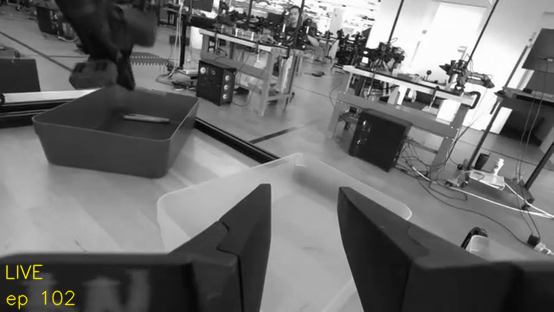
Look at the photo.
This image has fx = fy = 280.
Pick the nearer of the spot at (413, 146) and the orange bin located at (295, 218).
orange bin located at (295, 218)

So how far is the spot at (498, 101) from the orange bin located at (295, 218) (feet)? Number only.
10.7

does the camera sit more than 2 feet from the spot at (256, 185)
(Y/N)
N

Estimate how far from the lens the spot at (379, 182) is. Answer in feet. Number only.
8.3

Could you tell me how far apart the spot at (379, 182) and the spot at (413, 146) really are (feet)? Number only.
2.4

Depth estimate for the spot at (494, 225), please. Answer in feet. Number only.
7.4

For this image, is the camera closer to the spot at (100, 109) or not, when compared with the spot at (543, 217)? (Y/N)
Y

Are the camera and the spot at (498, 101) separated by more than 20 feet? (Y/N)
N

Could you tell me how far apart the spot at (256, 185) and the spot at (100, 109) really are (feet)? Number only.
1.2

